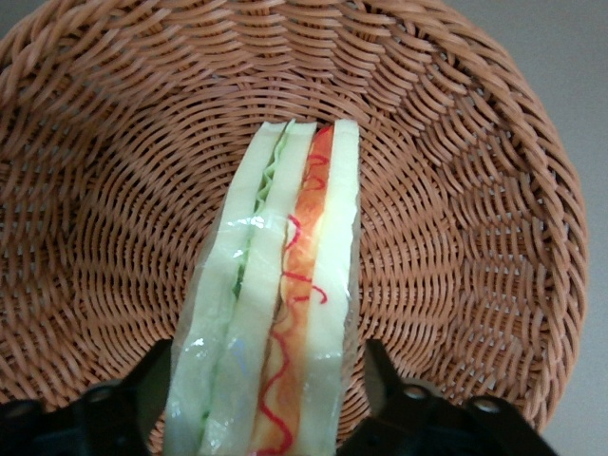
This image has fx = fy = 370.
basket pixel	<114, 190>
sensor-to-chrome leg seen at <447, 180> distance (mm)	Chrome leg not visible.
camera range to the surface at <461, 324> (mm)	205
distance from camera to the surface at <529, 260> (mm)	170
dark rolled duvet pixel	No dark rolled duvet in this image.
